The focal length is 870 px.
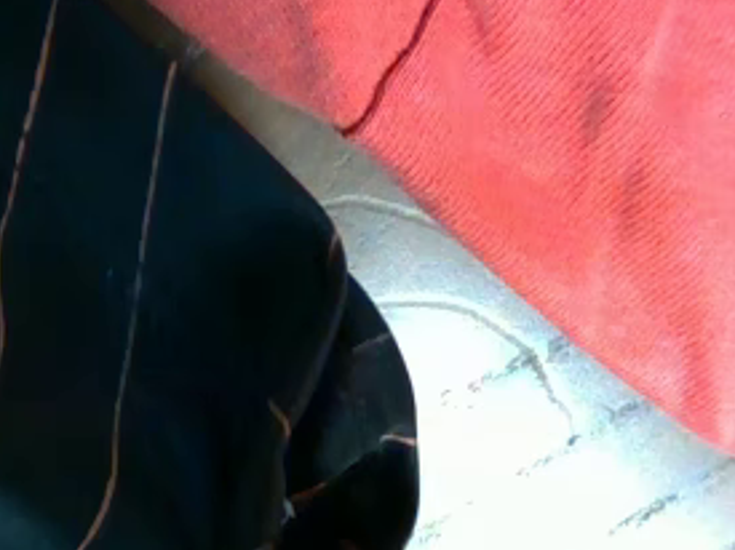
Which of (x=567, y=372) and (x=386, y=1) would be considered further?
(x=567, y=372)

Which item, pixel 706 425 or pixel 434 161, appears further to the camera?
pixel 706 425

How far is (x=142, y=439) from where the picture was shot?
0.110 metres

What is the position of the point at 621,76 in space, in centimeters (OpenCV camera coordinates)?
(2.6, -2.1, 9.8)

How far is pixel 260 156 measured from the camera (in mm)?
101

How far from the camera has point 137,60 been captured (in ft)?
0.312

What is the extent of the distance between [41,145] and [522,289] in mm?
60

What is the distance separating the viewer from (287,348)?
0.107 metres

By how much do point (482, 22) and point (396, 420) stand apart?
0.168 ft

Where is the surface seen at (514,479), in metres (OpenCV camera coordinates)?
(0.020, 0.029, 0.128)

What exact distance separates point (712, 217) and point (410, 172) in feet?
0.119

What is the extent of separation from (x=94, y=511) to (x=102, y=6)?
65mm

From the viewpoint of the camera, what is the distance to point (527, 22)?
93mm

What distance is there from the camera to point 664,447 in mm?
132

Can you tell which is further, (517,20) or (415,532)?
(415,532)

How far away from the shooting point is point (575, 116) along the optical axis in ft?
0.327

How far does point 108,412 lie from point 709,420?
8.0 centimetres

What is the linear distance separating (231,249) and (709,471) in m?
0.080

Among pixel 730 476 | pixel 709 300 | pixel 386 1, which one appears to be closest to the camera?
pixel 386 1

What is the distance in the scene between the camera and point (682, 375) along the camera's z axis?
12.0 centimetres

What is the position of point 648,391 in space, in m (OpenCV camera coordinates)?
(0.036, 0.015, 0.121)

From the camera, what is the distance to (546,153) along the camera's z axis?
0.333ft

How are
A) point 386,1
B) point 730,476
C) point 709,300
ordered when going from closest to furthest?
point 386,1 → point 709,300 → point 730,476
